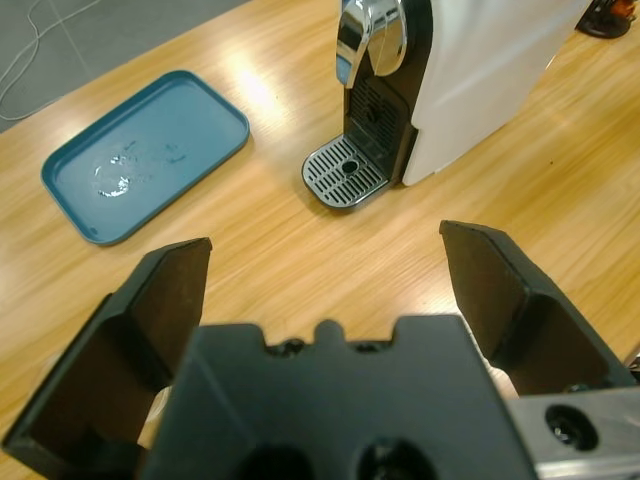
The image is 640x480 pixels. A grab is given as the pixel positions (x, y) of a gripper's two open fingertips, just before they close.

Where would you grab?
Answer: [[177, 181], [192, 197]]

